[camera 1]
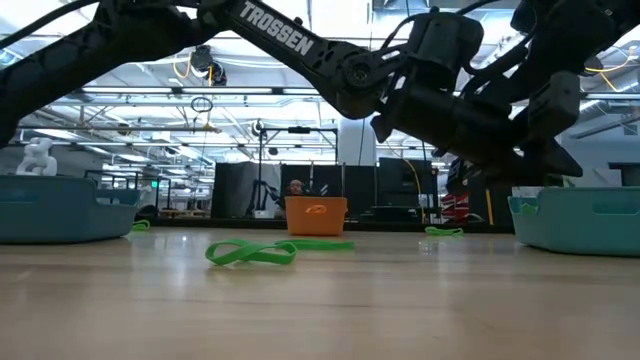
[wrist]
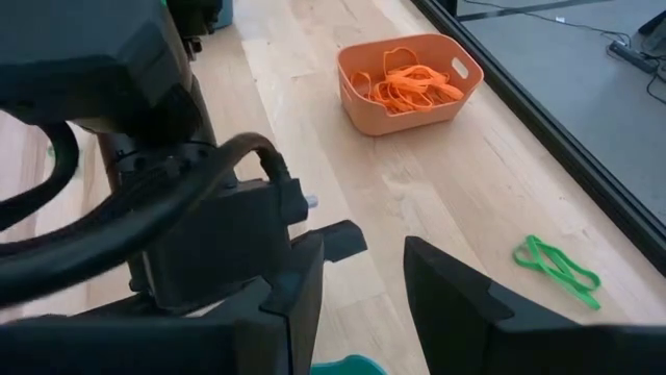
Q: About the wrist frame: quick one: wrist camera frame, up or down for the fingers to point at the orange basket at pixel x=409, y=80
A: up
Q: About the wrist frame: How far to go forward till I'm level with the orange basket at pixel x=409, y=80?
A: 0.31 m
